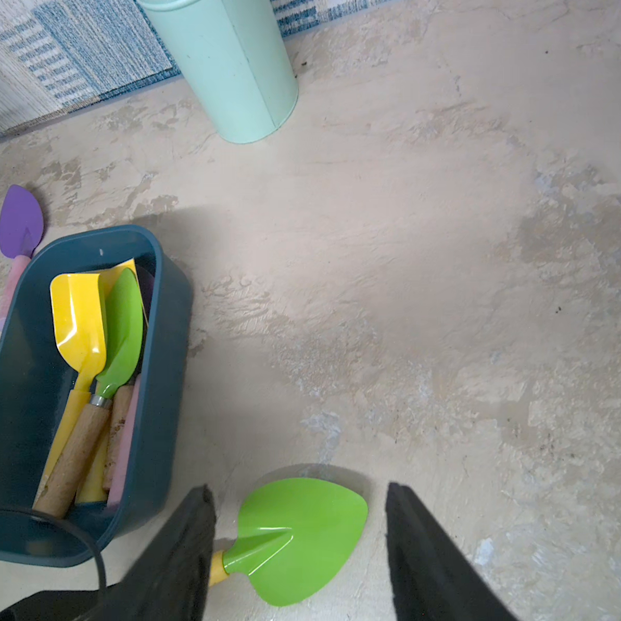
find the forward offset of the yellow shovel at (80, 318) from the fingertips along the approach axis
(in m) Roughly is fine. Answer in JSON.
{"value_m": 0.22}
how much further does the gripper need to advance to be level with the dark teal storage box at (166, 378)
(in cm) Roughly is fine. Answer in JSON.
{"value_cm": 17}
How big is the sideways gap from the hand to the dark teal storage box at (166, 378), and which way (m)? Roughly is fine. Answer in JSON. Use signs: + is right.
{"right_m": -0.11}
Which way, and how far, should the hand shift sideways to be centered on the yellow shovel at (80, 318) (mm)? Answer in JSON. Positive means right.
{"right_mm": -199}
